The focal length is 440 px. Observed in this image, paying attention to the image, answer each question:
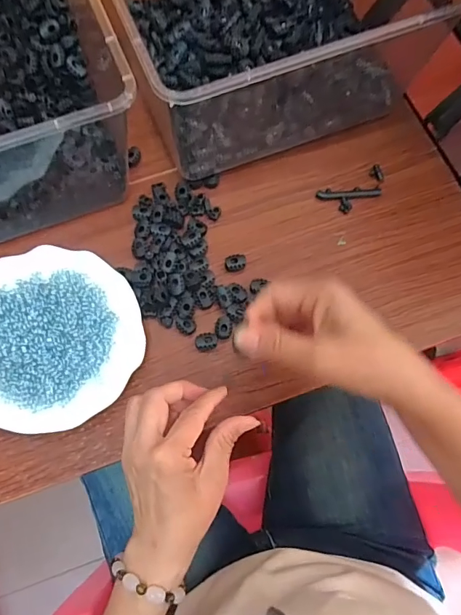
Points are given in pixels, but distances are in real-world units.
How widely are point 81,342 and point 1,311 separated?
0.084 metres

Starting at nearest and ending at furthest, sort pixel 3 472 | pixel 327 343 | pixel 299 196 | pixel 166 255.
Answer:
pixel 327 343
pixel 3 472
pixel 166 255
pixel 299 196

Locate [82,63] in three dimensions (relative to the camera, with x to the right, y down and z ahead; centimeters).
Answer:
(-15.8, -25.2, 47.9)

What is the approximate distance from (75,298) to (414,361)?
303mm

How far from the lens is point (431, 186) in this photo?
52.4cm

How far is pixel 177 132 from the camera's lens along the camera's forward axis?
481 mm

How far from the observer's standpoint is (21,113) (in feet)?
1.578

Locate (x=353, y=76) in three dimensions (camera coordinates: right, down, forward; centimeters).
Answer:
(12.9, -24.8, 53.1)

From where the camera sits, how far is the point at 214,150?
1.635 feet

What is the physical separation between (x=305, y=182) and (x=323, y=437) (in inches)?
11.69

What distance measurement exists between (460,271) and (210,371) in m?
0.276

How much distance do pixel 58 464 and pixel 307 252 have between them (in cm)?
33.5

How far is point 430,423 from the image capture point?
1.025 ft

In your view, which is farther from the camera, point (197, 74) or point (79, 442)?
point (197, 74)

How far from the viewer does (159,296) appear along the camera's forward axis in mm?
440

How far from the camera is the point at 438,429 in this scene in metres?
0.315

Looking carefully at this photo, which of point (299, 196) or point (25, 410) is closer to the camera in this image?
point (25, 410)

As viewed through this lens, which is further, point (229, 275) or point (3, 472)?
point (229, 275)

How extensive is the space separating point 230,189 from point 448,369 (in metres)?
0.672

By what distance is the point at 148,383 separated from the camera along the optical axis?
422mm

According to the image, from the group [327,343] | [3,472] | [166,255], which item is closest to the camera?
[327,343]

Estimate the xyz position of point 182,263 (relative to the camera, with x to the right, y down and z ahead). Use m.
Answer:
(-0.052, -0.044, 0.460)

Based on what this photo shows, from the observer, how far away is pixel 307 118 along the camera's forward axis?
0.509 m
